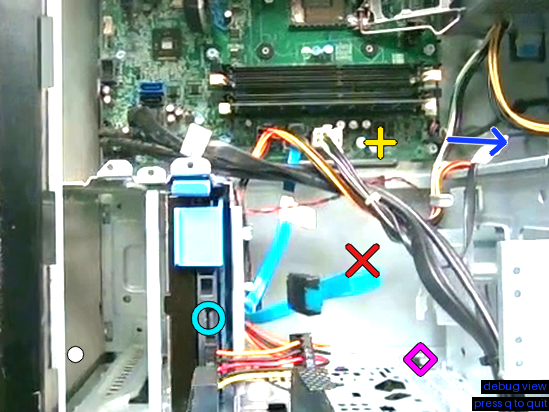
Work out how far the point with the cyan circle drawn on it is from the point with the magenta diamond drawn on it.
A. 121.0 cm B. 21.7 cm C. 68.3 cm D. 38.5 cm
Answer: B.
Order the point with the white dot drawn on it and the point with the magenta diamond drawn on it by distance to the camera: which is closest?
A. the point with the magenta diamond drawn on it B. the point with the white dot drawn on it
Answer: B.
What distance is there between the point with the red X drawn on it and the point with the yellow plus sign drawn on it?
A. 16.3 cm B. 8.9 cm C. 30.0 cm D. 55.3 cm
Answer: B.
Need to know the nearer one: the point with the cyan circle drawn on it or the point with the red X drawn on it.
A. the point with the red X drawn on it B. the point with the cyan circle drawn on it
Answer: B.
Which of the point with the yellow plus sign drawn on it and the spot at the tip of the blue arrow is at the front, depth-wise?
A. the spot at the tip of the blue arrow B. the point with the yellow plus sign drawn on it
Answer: A.
